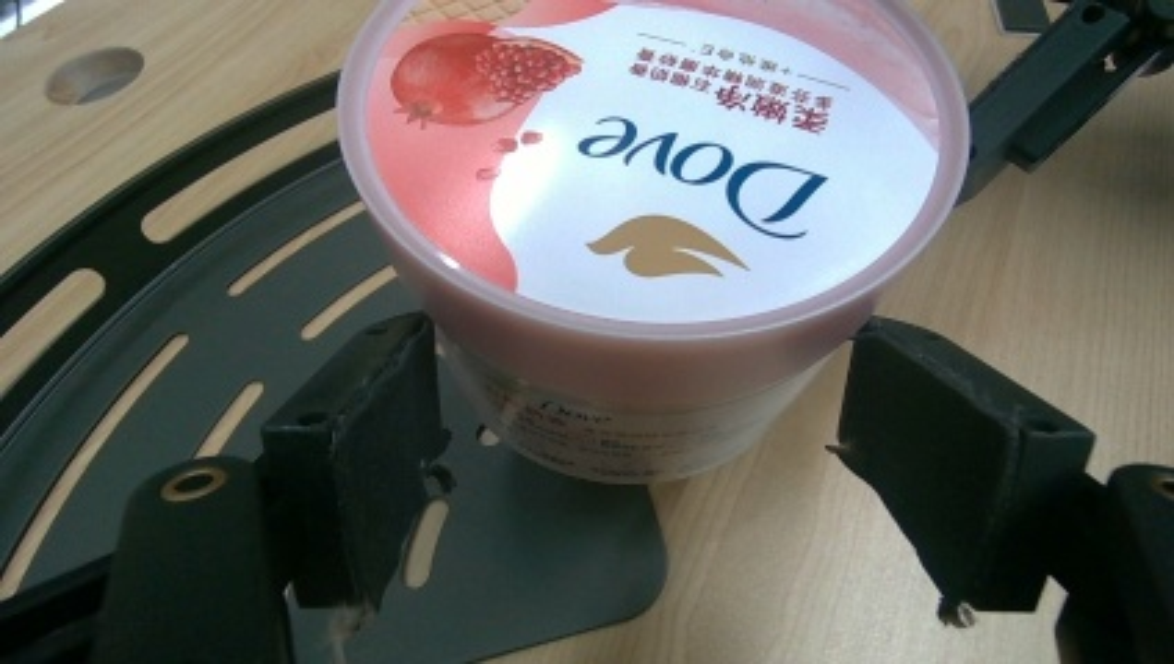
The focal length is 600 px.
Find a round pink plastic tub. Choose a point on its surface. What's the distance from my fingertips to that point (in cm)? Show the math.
Where the fingertips would meet: at (638, 372), depth ≈ 11.4 cm
Round pink plastic tub: at (652, 233), depth ≈ 7.0 cm
Ahead = object depth - fingertip depth = 7.0 - 11.4 = -4.4 cm
Right of the fingertips ≈ -0.2 cm
Down from the fingertips ≈ -1.9 cm
Distance = √(ahead² + right² + down²) = √((-4.4)² + (-0.2)² + (-1.9)²) = 4.8 cm
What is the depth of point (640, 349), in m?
0.066
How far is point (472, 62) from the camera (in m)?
0.083
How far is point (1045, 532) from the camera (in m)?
0.064
